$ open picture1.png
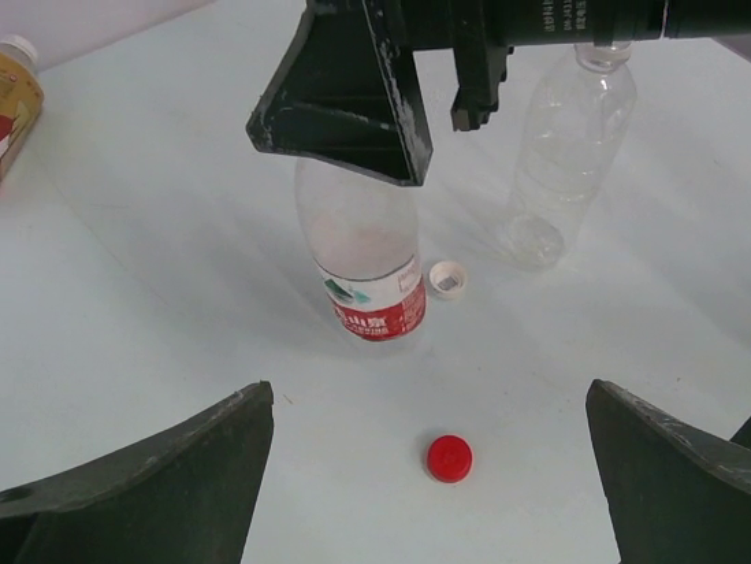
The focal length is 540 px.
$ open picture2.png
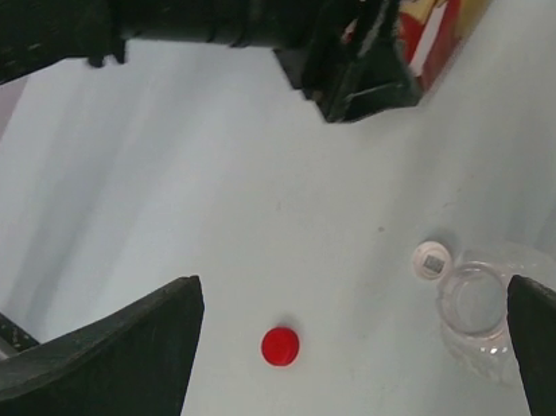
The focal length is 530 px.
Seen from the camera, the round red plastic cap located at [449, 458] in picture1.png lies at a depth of 37.4 centimetres.
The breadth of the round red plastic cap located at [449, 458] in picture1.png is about 3.3 centimetres.
